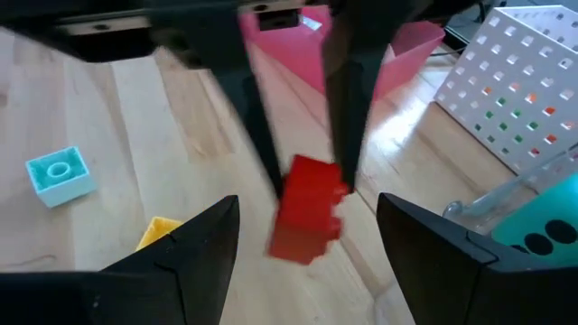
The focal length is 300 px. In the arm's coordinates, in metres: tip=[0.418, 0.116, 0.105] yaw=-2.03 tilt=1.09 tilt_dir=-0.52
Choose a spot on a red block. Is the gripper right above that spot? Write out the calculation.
Red block: pixel (308, 226)
Going straight down, the gripper lands at: (315, 212)
Error right in the image ≈ -0.005 m
Error up in the image ≈ -0.009 m
Image right, in the arm's axes = (cos(yaw), sin(yaw)) = (cos(-2.03), sin(-2.03)) = (-0.443, -0.896)
Image up, in the arm's axes = (-sin(yaw), cos(yaw)) = (0.896, -0.443)
Move = error right × image right + error up × image up = -0.005 × (-0.443, -0.896) + (-0.009) × (0.896, -0.443) = (-0.006, 0.008) m
Target = tip + move = (0.418, 0.116) + (-0.006, 0.008) = (0.412, 0.124) m
Distance to move = √((-0.006)² + 0.008²) = 0.010 m
Lined up (within 0.02 m)? 0.010 < 0.02, so yes
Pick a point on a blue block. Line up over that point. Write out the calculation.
Blue block: pixel (59, 174)
Going straight down, the gripper lands at: (315, 212)
Error right in the image ≈ -0.168 m
Error up in the image ≈ 0.076 m
Image right, in the arm's axes = (cos(yaw), sin(yaw)) = (cos(-2.03), sin(-2.03)) = (-0.443, -0.896)
Image up, in the arm's axes = (-sin(yaw), cos(yaw)) = (0.896, -0.443)
Move = error right × image right + error up × image up = -0.168 × (-0.443, -0.896) + 0.076 × (0.896, -0.443) = (0.143, 0.117) m
Target = tip + move = (0.418, 0.116) + (0.143, 0.117) = (0.561, 0.233) m
Distance to move = √(0.143² + 0.117²) = 0.185 m
Lined up before the move (within 0.02 m)? 0.185 ≥ 0.02, so no
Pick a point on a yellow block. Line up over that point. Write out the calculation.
Yellow block: pixel (161, 226)
Going straight down, the gripper lands at: (315, 212)
Error right in the image ≈ -0.085 m
Error up in the image ≈ 0.039 m (as if seen from straight overhead; perspective puts the point's pixel below the landing spot)
Image right, in the arm's axes = (cos(yaw), sin(yaw)) = (cos(-2.03), sin(-2.03)) = (-0.443, -0.896)
Image up, in the arm's axes = (-sin(yaw), cos(yaw)) = (0.896, -0.443)
Move = error right × image right + error up × image up = -0.085 × (-0.443, -0.896) + 0.039 × (0.896, -0.443) = (0.073, 0.059) m
Target = tip + move = (0.418, 0.116) + (0.073, 0.059) = (0.491, 0.175) m
Distance to move = √(0.073² + 0.059²) = 0.094 m
Lined up before the move (within 0.02 m)? 0.094 ≥ 0.02, so no
